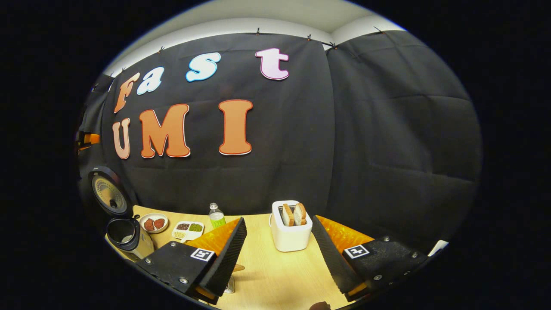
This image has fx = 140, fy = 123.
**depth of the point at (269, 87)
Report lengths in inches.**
25.3 in

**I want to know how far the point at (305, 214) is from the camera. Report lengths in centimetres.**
41.0 cm

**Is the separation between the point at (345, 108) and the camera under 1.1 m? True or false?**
True

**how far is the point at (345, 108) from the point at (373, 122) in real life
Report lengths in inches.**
8.1 in

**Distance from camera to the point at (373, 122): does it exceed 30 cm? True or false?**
True

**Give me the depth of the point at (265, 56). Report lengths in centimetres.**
59.4 cm

